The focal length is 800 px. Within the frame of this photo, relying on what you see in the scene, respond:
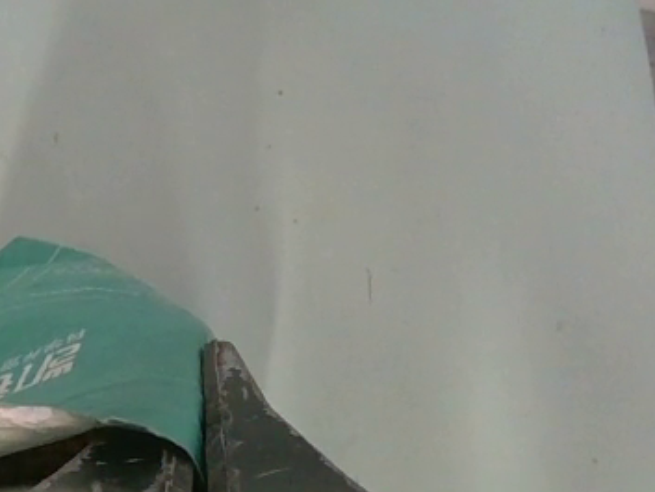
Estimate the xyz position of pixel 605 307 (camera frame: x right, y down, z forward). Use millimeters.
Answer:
(199, 45, 616)

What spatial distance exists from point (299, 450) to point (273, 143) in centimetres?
51.0

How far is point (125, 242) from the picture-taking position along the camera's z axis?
0.527 m

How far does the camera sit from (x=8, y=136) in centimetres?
53.3

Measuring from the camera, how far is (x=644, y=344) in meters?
0.612

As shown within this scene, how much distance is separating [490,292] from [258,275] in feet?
0.556

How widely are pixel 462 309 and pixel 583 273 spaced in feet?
0.343

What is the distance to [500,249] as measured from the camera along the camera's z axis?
61.1 cm

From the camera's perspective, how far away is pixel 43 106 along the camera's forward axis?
0.551 meters

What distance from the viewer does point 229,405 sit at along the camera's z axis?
106 mm

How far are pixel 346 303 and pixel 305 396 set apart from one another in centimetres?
7.3

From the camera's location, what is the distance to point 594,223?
0.645 m

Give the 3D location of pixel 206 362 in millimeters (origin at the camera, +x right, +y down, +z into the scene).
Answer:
(-20, 19, 128)

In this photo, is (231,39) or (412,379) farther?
(231,39)

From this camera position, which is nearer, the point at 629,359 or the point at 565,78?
the point at 629,359

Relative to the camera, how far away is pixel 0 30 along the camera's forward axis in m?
0.566

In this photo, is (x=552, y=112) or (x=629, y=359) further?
(x=552, y=112)

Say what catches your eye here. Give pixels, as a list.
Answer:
- green bag (36, 346)
